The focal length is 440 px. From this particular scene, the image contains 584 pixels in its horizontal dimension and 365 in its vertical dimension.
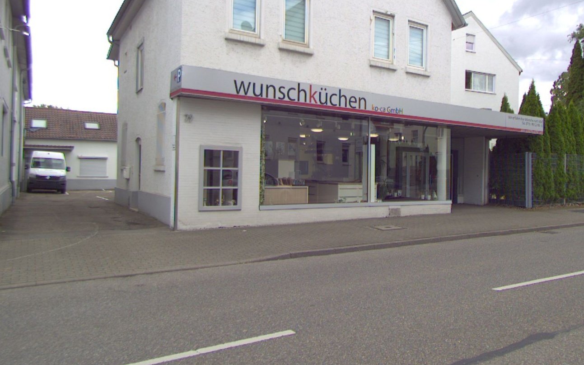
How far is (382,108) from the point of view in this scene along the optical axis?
12.6 metres

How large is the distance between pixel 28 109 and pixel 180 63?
3231 cm

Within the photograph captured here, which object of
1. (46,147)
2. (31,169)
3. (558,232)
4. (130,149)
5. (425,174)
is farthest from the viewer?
(46,147)

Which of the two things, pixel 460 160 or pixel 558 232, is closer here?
pixel 558 232

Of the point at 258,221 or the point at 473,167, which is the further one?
the point at 473,167

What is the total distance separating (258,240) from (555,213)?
10781mm

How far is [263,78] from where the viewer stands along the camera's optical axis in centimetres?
1075

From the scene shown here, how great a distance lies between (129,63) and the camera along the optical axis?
1541cm

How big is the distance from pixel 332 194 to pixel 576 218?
25.1 ft

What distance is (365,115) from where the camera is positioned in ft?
42.9

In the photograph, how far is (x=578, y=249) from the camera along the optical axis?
27.8 feet

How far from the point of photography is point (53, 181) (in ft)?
89.3

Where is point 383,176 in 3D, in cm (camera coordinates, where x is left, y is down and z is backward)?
(-365, -22, -1751)

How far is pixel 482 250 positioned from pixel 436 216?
4573mm

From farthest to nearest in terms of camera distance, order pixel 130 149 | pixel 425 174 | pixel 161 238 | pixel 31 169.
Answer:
pixel 31 169 > pixel 425 174 > pixel 130 149 > pixel 161 238

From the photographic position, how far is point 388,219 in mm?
12098

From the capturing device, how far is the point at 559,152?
59.0 feet

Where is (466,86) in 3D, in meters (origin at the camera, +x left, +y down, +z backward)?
(-15.41, -8.20, -38.30)

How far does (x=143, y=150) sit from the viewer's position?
43.7 feet

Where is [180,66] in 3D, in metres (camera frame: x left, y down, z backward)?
(2.42, -2.44, -9.74)

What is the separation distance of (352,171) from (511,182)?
6.47 meters

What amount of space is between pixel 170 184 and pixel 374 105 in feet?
19.6

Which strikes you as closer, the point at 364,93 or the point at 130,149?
the point at 364,93
